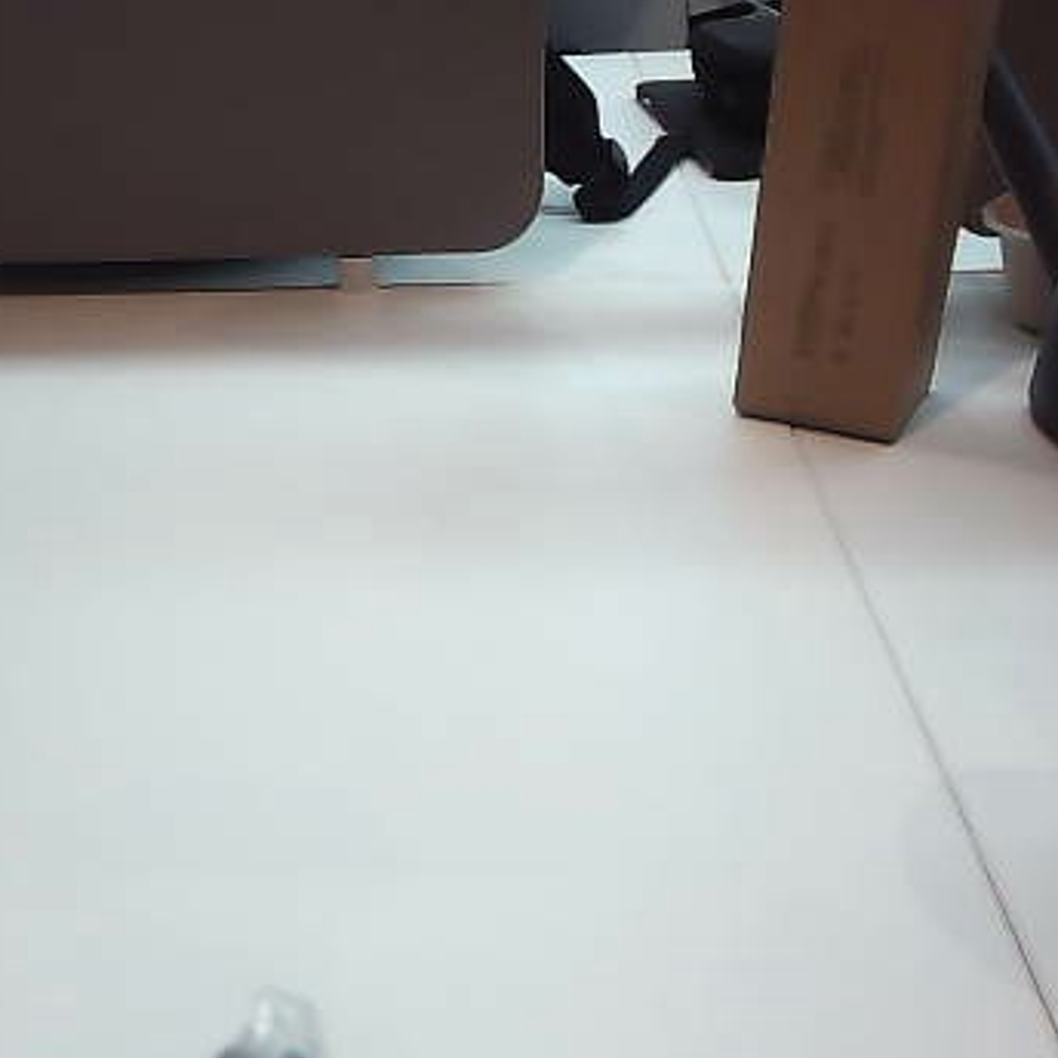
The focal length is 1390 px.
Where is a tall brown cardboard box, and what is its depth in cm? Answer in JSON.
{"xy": [871, 127], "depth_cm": 52.4}
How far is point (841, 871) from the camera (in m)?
0.345
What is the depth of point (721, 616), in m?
0.454
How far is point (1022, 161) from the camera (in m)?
0.607
